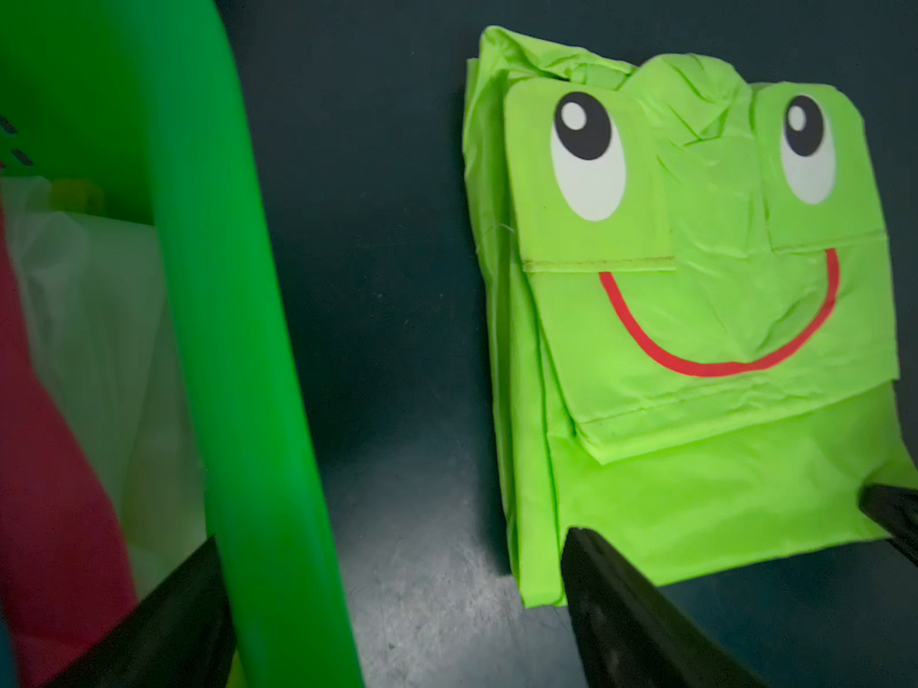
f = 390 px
### Does the bright green basket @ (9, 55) appear on the left or right relative to the tool tip? Answer in a sentence.
Compared with the jaws, the bright green basket is off to the left.

### From the fingertips, how far forward (along the gripper axis) is the bright green basket? Answer in a sentence.
Depth-wise, along the approach, the bright green basket lies in front of the fingers by 3.8 cm.

### End effector frame, image vertical: up or down toward the bright green basket? Answer in a sentence.
Judging by the wrist camera, the tool tip reaches alignment with the bright green basket by moving up.

